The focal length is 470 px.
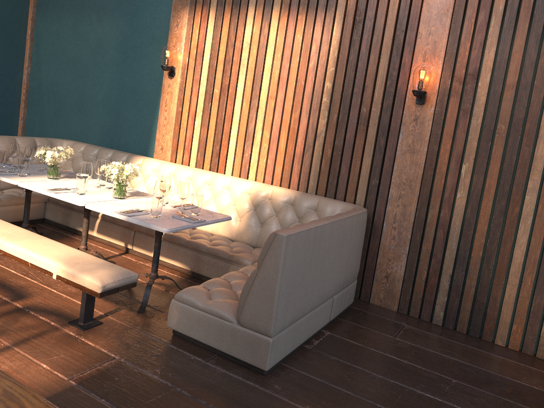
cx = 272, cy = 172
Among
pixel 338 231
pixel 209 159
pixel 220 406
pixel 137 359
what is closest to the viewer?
pixel 220 406

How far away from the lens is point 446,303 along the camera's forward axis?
3.91m

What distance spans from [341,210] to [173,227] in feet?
5.16

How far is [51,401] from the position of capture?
2239mm

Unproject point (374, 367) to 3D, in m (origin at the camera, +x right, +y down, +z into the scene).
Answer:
(0.67, 1.26, 3.04)

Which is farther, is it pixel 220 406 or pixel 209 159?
pixel 209 159

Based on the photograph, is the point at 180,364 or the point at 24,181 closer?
the point at 180,364

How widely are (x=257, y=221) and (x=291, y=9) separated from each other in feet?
6.74

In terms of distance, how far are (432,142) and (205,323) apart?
2.33m

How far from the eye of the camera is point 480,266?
149 inches

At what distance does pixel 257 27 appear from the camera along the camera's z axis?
4.69m

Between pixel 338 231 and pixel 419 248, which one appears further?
pixel 419 248

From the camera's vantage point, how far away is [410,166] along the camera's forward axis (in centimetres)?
400

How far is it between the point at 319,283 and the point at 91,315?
151cm

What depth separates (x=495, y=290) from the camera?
3.69m

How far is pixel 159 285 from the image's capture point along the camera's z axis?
12.7ft

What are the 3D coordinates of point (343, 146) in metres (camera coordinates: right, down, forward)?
(0.66, -0.23, 4.32)

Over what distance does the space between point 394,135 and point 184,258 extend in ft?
7.00

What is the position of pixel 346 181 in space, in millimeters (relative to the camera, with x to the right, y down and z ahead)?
(673, 83, 4270)

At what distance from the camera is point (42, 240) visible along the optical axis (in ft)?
10.9

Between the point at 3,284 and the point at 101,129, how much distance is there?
2810mm

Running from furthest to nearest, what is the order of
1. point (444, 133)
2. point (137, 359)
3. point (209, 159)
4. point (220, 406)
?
point (209, 159), point (444, 133), point (137, 359), point (220, 406)

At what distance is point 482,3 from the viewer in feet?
12.1
